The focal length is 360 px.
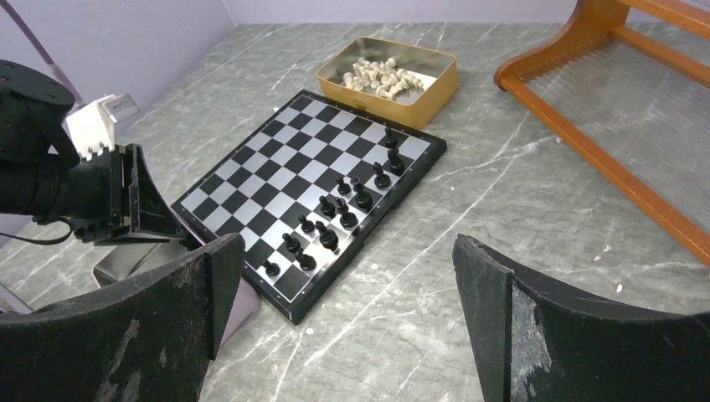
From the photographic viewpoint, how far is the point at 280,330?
37.9 cm

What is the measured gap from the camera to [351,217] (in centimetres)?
41.5

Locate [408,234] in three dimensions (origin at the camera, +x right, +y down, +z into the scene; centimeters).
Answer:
(5.2, 4.0, 40.7)

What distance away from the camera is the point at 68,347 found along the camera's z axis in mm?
61

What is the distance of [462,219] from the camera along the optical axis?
0.401 m

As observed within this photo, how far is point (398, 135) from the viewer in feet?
1.592

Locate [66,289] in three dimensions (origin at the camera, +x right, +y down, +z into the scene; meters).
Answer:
(-0.411, 0.125, 0.500)

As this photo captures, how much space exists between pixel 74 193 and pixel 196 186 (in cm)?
20.0

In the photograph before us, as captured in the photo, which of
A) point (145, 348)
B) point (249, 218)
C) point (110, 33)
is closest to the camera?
point (145, 348)

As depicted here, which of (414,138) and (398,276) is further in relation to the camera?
(414,138)

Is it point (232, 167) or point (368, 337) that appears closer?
point (368, 337)

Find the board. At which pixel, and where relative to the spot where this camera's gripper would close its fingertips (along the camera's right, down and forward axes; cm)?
(276, 180), offset (-10.9, -4.4, 34.4)

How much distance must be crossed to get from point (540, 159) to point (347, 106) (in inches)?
11.01

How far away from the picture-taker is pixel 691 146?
37.8 cm

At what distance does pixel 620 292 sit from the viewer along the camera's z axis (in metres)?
0.315

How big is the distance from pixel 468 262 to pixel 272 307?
1.037ft

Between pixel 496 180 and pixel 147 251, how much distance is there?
0.455 m

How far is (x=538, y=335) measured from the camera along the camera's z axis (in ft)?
0.257
